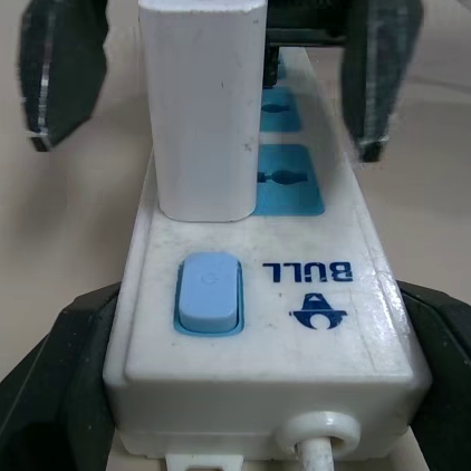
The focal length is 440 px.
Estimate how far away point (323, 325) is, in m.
0.081
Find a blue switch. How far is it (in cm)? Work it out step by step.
Pixel: (208, 309)
Edges: (178, 294), (241, 294)
Apparent span = 241 - 178 = 63 px
Actual span ≈ 1.2 cm
Depth = focal length * actual span / apparent span = 440 * 1.2 / 63 = 8.4 cm
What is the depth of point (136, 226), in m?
0.103
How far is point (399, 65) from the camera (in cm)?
7.6
